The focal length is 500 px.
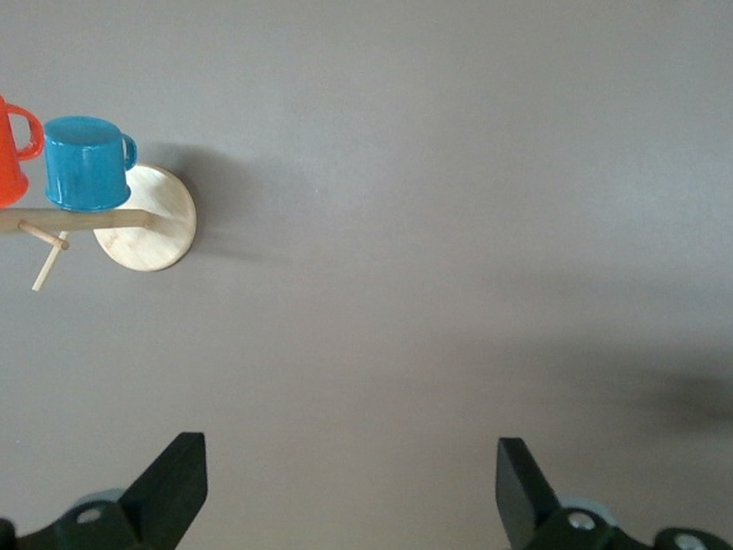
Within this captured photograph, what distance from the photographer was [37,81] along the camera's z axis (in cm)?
61.8

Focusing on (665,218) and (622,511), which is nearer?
(665,218)

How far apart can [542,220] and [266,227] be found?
13.00 inches

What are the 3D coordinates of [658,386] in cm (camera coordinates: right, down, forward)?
(35.4, 13.5, 58.3)

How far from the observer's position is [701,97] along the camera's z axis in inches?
21.19

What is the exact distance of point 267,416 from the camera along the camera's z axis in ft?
2.108

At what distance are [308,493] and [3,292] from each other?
0.479 m

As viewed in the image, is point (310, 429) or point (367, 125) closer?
point (367, 125)

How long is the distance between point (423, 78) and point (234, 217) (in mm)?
279

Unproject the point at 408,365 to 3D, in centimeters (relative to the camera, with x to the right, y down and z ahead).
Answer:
(5.2, 11.3, 61.3)

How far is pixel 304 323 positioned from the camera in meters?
0.621

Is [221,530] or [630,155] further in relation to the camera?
[221,530]

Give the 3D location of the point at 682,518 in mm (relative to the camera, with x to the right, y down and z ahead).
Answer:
(397, 307, 601)

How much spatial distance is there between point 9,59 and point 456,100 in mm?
546

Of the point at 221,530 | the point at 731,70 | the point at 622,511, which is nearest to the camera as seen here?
the point at 731,70

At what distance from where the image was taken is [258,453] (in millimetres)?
650

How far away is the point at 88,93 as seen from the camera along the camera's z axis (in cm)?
61.3

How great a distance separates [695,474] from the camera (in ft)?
1.943

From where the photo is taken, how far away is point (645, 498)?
23.73 inches

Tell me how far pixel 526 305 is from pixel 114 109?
55.5cm

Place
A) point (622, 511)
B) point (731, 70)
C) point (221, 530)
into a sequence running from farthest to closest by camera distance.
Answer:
point (221, 530) → point (622, 511) → point (731, 70)

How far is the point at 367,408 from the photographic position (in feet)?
2.055

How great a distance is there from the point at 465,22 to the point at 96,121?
15.91 inches
